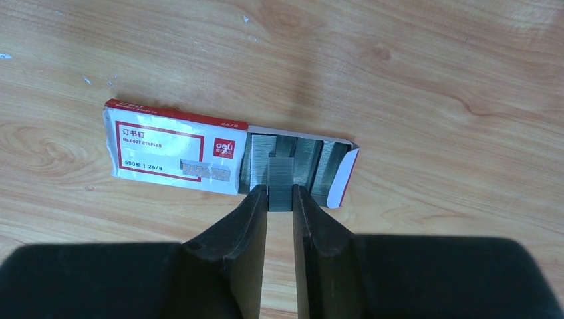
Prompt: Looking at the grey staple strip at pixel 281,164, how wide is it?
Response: 0.013m

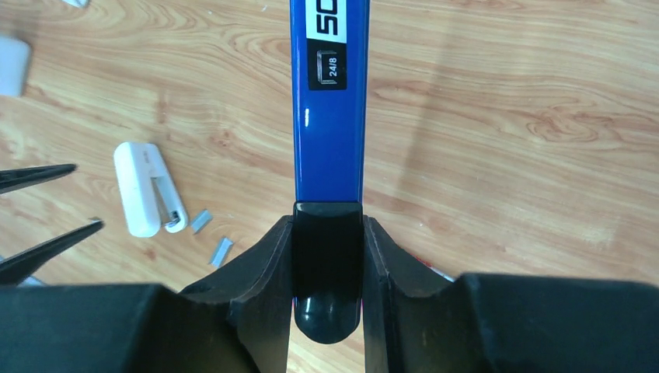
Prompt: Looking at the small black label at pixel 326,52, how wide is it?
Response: 0.013m

